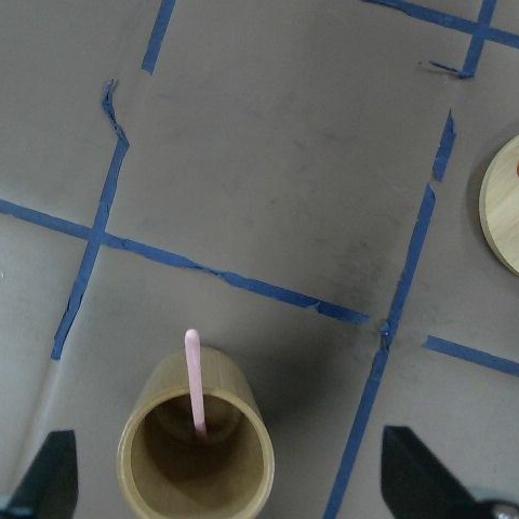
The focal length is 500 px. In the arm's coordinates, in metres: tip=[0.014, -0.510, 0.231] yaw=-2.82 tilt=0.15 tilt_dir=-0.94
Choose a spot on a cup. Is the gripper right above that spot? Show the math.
Cup: pixel (173, 475)
Going straight down, the gripper lands at: (221, 361)
Error right in the image ~ -0.032 m
Error up in the image ~ -0.071 m
Image right, in the arm's axes = (cos(yaw), sin(yaw)) = (cos(-2.82), sin(-2.82)) = (-0.949, -0.316)
Image up, in the arm's axes = (-sin(yaw), cos(yaw)) = (0.316, -0.949)
Move = error right * image right + error up * image up = -0.032 * (-0.949, -0.316) + (-0.071) * (0.316, -0.949) = (0.008, 0.077) m
New position = tip + move = (0.014, -0.510) + (0.008, 0.077) = (0.022, -0.433) m
Distance to move = sqrt(0.008**2 + 0.077**2) = 0.077 m
Lined up (within 0.02 m)? 0.077 >= 0.02, so no
